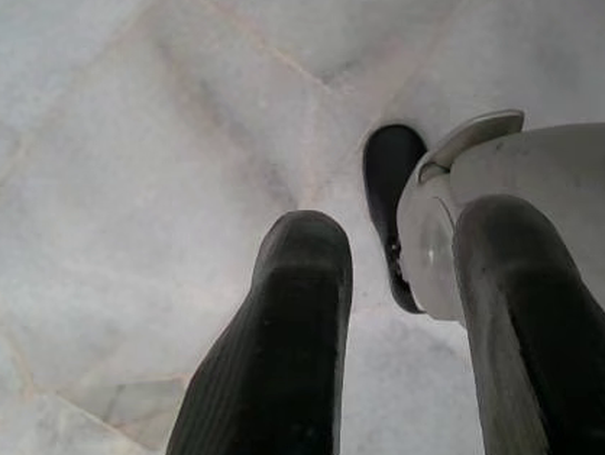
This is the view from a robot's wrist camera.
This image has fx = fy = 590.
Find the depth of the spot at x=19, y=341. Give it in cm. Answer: 69.1 cm
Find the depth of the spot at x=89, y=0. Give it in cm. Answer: 61.2 cm
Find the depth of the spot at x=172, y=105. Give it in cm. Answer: 62.3 cm
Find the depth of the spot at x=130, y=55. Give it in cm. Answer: 61.8 cm
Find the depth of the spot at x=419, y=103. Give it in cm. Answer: 59.4 cm
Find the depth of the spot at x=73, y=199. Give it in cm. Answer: 65.5 cm
